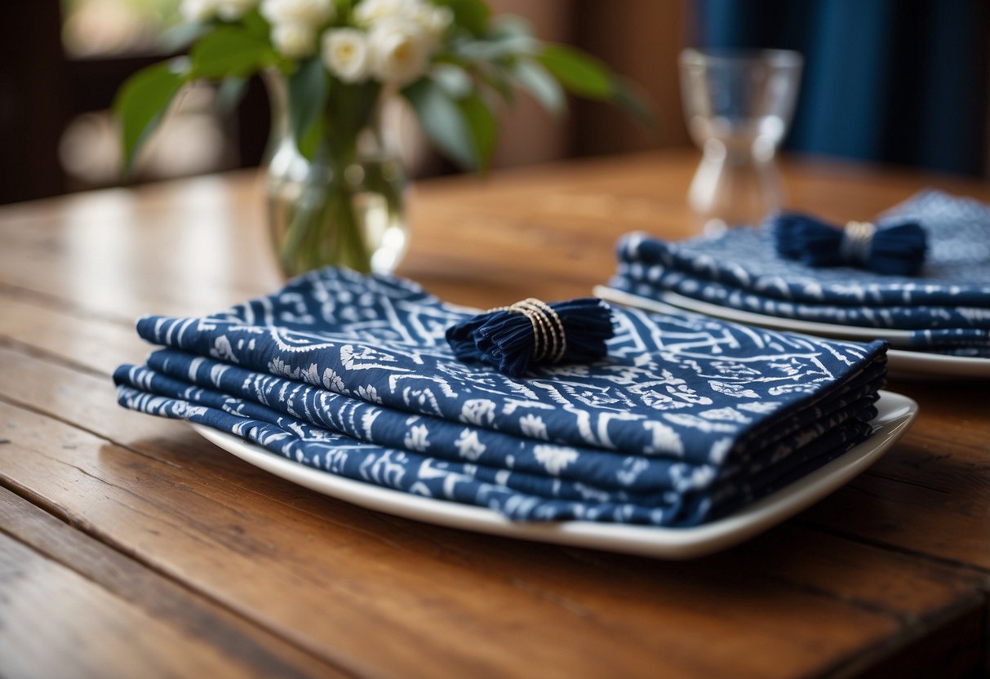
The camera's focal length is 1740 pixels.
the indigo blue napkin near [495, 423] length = 27.8 centimetres
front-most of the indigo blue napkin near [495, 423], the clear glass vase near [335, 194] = the indigo blue napkin
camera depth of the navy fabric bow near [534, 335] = 67.2 centimetres
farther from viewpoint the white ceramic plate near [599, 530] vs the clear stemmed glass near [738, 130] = the clear stemmed glass
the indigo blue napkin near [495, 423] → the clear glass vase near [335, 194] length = 35.9 centimetres
